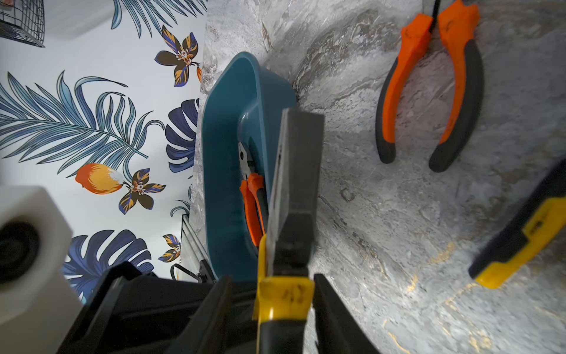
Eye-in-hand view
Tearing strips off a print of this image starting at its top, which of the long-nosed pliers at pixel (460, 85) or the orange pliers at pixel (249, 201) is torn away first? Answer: the long-nosed pliers
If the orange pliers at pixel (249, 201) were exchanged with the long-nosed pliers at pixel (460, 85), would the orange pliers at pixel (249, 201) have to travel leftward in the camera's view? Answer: no
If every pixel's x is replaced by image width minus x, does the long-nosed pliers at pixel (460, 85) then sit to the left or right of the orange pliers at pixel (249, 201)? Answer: left
